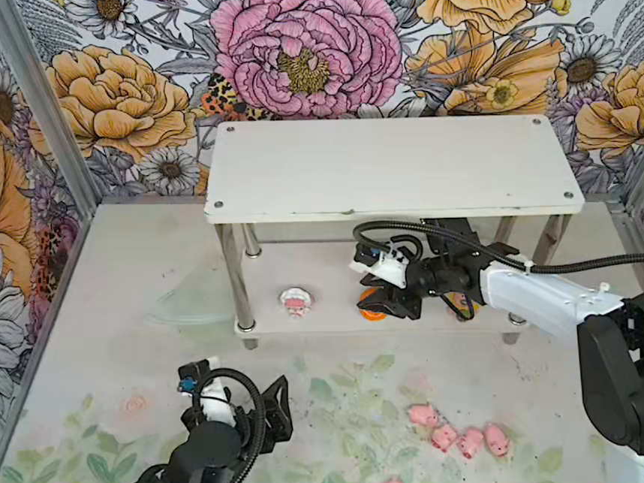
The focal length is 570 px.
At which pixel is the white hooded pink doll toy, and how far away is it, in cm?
(296, 301), 92.2 cm
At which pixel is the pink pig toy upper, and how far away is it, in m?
(424, 415), 0.900 m
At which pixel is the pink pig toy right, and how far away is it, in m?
(493, 436), 0.883 m
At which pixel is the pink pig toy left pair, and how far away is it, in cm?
(442, 437), 87.4 cm
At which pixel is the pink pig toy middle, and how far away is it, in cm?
(470, 442), 87.0 cm
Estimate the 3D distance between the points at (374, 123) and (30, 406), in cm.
78.0
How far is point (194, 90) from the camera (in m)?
1.063
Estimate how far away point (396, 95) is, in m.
1.070
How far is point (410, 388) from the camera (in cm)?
95.6
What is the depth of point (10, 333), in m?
0.965
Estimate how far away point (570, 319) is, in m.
0.595
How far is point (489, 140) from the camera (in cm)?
109.7
